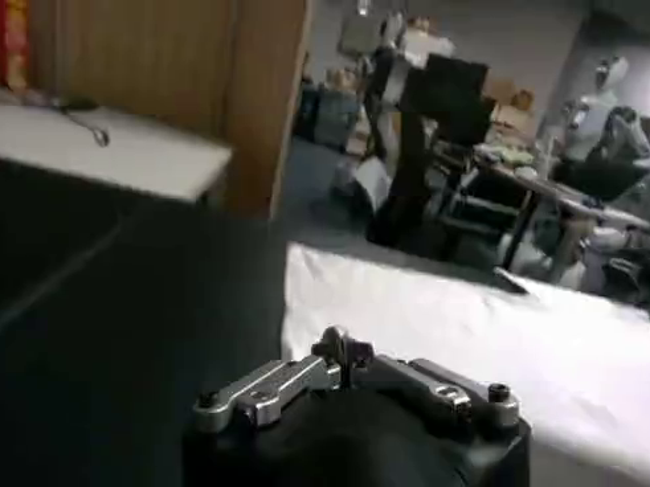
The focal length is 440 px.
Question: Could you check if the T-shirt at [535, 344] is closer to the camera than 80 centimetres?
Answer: yes

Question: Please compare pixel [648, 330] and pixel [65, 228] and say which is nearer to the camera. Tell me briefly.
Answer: Comparing how far pixel [648, 330] and pixel [65, 228] are from the camera, the nearer is pixel [65, 228].

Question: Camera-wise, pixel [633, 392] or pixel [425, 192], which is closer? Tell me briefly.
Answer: Of the two, pixel [633, 392] and pixel [425, 192], the one nearest the camera is pixel [633, 392].

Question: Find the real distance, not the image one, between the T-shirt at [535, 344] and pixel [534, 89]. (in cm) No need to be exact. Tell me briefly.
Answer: The distance separating the T-shirt at [535, 344] and pixel [534, 89] is roughly 678 centimetres.

